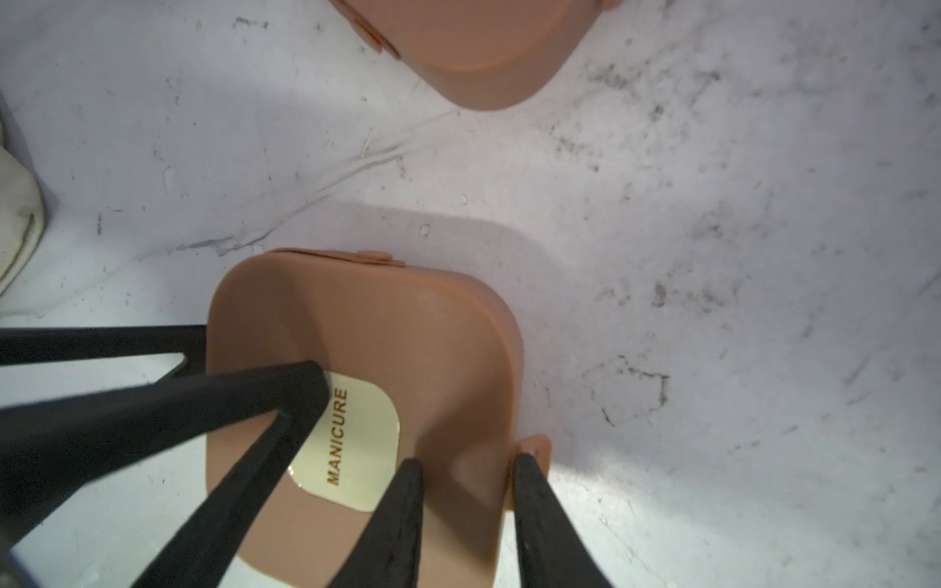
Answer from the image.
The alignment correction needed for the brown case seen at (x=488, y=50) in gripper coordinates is 0.5 centimeters to the right and 10.0 centimeters up.
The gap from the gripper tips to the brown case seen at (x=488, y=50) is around 10.6 centimeters.
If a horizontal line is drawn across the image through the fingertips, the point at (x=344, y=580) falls below it.
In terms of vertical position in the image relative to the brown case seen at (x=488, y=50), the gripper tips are further down.
